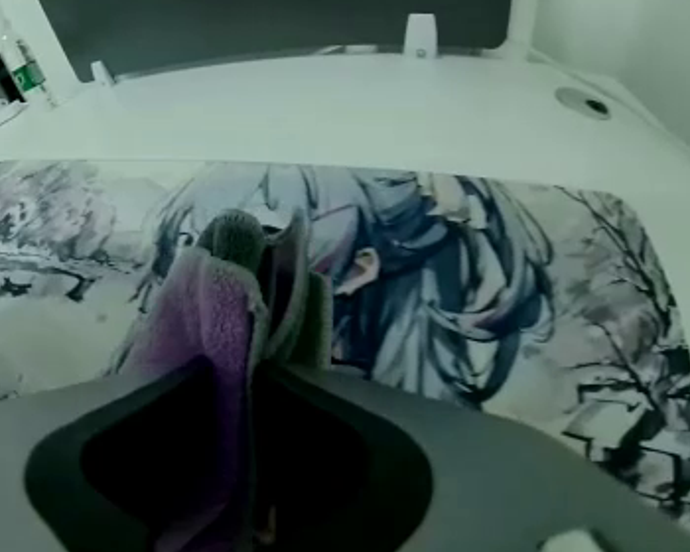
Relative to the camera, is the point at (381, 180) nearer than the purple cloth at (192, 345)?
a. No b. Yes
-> a.
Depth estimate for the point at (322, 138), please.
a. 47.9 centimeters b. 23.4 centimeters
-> b.
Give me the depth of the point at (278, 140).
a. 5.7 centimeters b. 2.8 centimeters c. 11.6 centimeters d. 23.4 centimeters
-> d.
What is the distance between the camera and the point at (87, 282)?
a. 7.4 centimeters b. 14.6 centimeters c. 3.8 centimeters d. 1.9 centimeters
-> b.
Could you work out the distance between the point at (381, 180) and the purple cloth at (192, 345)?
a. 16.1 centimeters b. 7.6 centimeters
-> a.
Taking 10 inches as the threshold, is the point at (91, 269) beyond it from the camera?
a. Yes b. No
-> b.
